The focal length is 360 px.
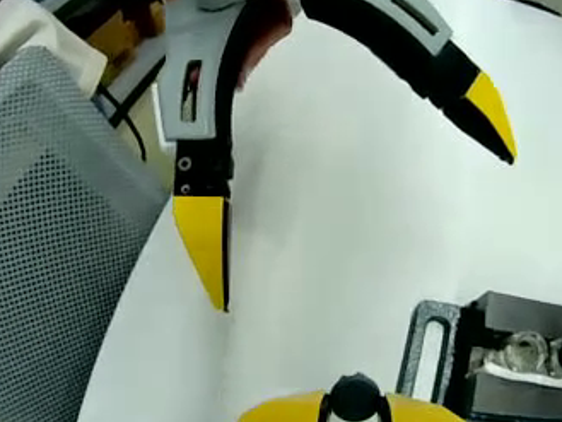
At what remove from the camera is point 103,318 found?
24.2 cm

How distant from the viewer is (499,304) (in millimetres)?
146

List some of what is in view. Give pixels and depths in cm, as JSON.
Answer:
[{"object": "stopper", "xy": [351, 395], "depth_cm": 11.1}]

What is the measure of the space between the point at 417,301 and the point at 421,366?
0.040m

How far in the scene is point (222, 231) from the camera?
146 millimetres

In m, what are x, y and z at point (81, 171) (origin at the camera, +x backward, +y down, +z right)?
(-0.226, -0.027, -0.142)

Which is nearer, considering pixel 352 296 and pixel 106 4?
pixel 352 296

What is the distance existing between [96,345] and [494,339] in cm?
26.3

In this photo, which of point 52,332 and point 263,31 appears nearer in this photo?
point 263,31

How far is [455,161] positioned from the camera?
0.248m

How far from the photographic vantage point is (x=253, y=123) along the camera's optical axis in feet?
0.967

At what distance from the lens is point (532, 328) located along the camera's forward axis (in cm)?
13.6

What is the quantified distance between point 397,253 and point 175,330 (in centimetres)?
14.6

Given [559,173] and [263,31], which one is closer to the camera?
[263,31]

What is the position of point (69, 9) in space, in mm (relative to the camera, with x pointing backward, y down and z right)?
(-1016, -726, -818)

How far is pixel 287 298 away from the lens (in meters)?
0.210

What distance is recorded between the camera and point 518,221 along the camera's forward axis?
21.3 cm

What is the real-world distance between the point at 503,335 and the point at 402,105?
8.32 inches
